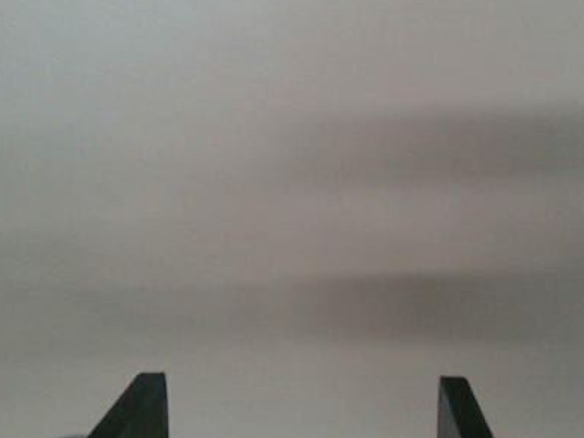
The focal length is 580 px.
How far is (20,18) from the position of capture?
0.26 metres

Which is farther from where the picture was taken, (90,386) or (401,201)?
(90,386)

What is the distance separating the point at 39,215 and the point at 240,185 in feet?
0.32

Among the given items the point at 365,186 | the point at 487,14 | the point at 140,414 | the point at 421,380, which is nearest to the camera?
the point at 140,414

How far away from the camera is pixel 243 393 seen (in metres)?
0.30

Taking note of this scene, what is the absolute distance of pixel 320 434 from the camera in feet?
1.00

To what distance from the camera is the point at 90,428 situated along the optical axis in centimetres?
31.5

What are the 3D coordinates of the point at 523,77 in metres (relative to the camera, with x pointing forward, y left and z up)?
(0.241, -0.100, 0.061)

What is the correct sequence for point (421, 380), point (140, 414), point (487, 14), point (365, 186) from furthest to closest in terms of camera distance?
point (421, 380), point (365, 186), point (487, 14), point (140, 414)

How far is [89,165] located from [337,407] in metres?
0.17

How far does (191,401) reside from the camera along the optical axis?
0.30 meters

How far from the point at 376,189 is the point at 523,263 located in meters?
0.08

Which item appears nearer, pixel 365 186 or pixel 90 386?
pixel 365 186

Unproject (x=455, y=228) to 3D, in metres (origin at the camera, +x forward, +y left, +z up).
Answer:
(0.265, -0.076, -0.005)

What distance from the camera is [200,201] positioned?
0.27 metres

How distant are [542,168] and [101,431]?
0.680ft

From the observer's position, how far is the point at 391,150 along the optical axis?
0.843 feet

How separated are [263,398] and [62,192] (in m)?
0.14

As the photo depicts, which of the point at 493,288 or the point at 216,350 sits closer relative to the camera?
the point at 493,288

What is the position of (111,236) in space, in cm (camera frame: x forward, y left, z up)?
(28.2, 8.4, -0.8)

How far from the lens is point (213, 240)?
0.912ft

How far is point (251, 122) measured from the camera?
0.26 meters

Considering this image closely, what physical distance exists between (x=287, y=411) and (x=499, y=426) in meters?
0.11
